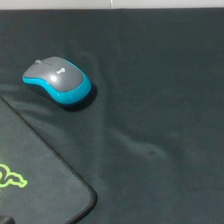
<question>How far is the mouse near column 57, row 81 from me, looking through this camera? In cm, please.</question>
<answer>46 centimetres.</answer>
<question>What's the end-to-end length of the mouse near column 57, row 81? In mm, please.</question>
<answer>80 millimetres.</answer>
